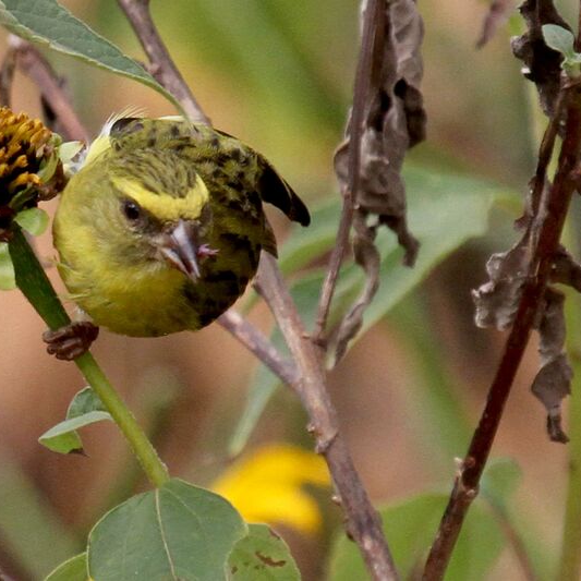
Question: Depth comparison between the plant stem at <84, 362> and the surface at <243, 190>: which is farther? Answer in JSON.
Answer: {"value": "surface at <243, 190>"}

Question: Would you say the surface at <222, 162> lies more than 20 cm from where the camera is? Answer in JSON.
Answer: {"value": true}

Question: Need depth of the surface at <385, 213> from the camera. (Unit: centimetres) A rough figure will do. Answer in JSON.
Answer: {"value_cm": 46}

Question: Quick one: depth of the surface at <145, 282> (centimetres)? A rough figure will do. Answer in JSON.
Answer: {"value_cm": 51}

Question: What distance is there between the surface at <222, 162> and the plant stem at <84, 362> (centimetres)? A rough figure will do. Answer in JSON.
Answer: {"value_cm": 14}

